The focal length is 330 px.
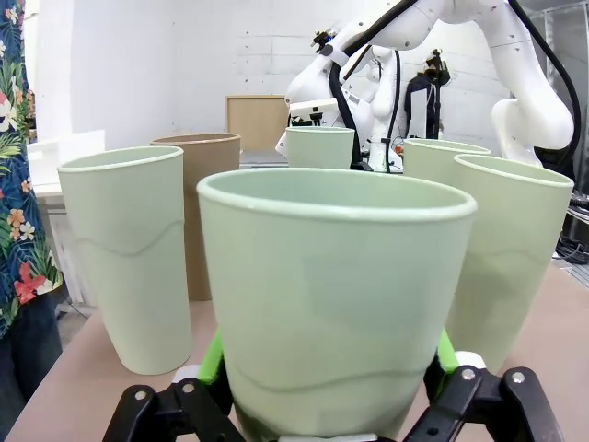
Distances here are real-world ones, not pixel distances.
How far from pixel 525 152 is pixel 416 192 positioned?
0.741 m

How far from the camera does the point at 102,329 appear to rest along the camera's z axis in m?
0.271

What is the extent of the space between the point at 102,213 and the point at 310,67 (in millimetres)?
545

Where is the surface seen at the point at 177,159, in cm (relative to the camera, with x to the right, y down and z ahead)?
(-7.4, -4.2, 19.7)

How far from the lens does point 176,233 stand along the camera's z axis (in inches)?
8.35

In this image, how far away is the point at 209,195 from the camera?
0.071 metres

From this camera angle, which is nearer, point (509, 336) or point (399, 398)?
point (399, 398)

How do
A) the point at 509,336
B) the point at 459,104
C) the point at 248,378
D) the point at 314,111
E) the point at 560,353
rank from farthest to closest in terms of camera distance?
the point at 459,104 → the point at 314,111 → the point at 560,353 → the point at 509,336 → the point at 248,378

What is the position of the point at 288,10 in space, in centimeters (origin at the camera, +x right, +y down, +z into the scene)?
(-7.9, -218.8, 287.3)

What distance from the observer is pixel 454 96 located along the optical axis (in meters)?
3.246

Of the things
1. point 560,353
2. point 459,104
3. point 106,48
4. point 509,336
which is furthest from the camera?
point 459,104

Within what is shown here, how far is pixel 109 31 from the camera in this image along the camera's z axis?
5.232ft

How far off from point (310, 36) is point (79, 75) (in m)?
2.366

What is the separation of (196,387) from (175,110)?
3.402 m

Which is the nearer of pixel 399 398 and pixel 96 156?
pixel 399 398

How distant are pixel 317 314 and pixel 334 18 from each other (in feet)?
11.820

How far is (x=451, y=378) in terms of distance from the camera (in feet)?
0.281

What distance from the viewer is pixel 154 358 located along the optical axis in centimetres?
22.3

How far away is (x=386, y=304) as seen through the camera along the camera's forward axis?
0.223 ft

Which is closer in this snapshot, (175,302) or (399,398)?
(399,398)

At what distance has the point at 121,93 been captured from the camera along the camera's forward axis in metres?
1.911

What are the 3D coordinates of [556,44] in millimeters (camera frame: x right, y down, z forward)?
(2653, -1866, 2257)

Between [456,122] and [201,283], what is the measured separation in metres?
3.795
